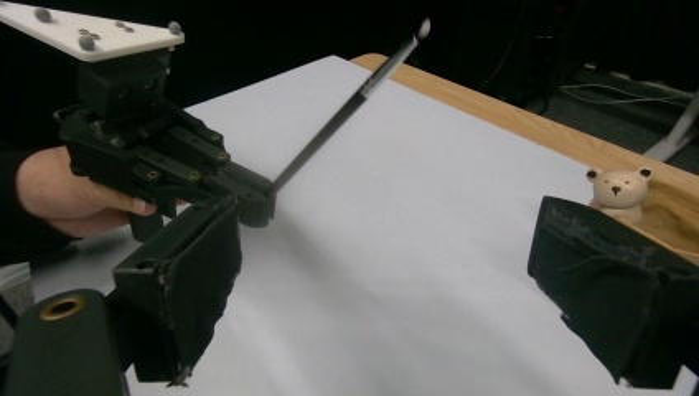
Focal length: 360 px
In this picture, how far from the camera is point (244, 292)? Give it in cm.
29.4 centimeters.
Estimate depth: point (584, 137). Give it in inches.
18.2 inches.
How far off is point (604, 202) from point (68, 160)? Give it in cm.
34.8 centimeters.
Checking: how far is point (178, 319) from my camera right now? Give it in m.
0.064 meters.
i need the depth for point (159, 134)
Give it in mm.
231 millimeters.
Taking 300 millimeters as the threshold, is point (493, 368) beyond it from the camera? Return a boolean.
False
